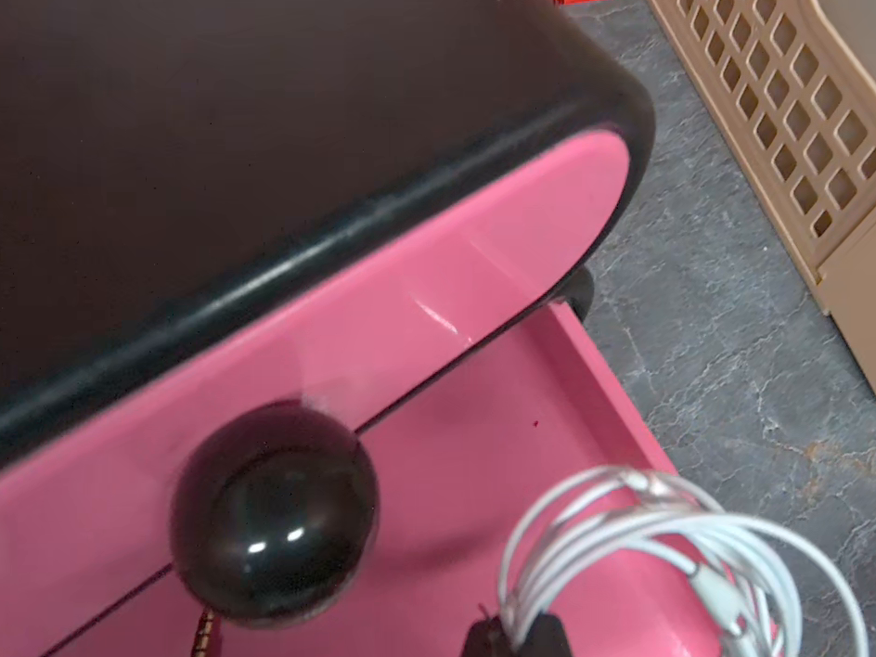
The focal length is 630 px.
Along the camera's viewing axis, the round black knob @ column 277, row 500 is 8.8cm out.
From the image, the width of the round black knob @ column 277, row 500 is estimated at 2.8cm.
